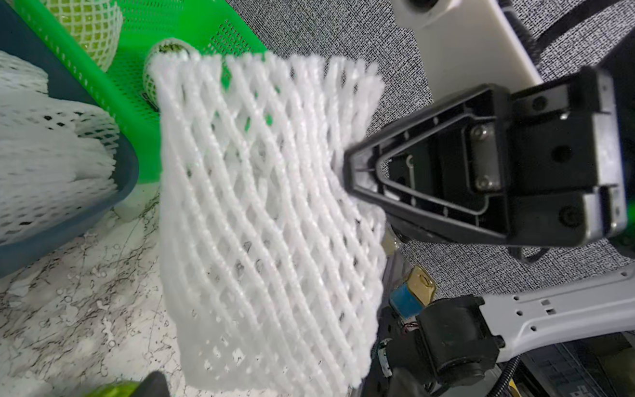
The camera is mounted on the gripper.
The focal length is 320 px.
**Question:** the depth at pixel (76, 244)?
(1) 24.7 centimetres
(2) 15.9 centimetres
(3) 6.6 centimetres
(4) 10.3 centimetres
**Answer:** 1

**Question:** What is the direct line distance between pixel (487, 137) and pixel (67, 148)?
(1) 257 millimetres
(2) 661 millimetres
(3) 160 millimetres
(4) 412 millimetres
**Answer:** 1

